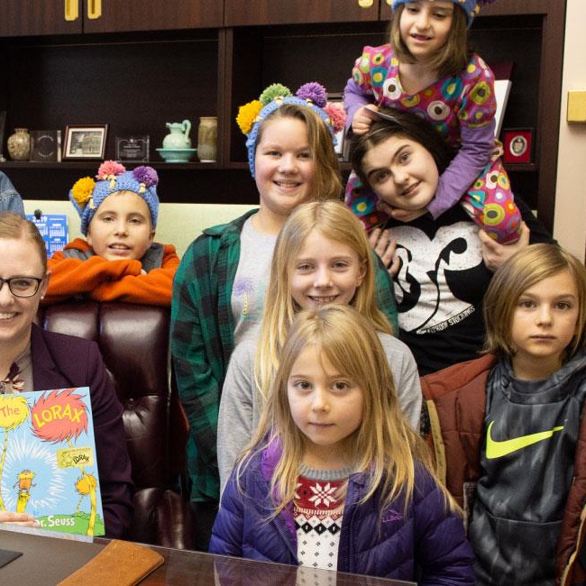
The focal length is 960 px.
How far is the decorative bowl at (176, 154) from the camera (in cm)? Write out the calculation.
Opposite edges: (156, 151), (196, 151)
Real span ≈ 14.6 cm
Apparent span = 196 - 156 = 40 px
Depth = focal length * real span / apparent span = 960 * 14.6 / 40 = 350.4 cm
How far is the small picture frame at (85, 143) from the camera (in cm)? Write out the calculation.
Opposite edges: (63, 143), (106, 143)
Real span ≈ 16.7 cm
Apparent span = 106 - 63 = 43 px
Depth = focal length * real span / apparent span = 960 * 16.7 / 43 = 372.8 cm
